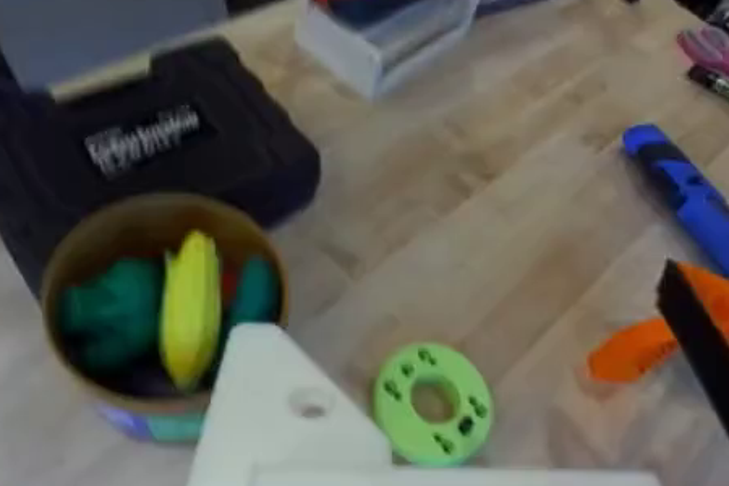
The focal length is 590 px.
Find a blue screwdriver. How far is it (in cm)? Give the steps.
Position in the image: (721, 232)
Edge pixels: (685, 228), (722, 196)
Apparent size = √((722 - 685)² + (228 - 196)²) = 49 px
Real size ≈ 4.6 cm
Depth = focal length · real size / apparent size = 590 · 4.6 / 49 = 55.4 cm
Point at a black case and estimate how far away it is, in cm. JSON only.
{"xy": [247, 162], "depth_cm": 45.4}
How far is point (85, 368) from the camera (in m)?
0.35
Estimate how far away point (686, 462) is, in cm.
46.4
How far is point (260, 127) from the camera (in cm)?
47.6
